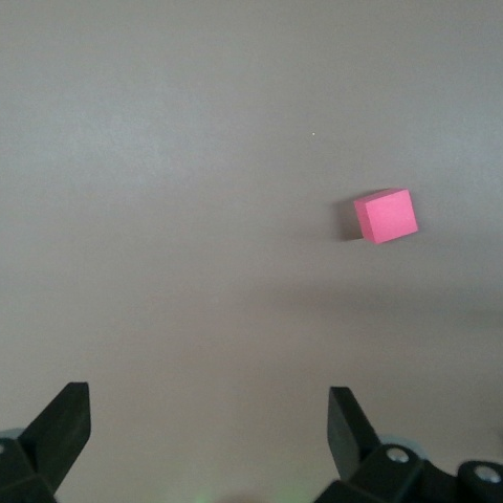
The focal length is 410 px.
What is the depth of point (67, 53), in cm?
57.8
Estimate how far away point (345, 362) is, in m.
0.647
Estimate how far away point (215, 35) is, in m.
0.566
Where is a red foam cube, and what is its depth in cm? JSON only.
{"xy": [386, 215], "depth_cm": 54.4}
